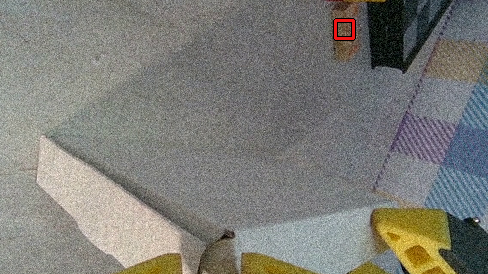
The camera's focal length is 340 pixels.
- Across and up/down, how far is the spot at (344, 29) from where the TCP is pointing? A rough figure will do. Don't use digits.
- Right by fourteen centimetres; up by three centimetres
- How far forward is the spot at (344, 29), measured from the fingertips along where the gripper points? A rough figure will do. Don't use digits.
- Thirty centimetres
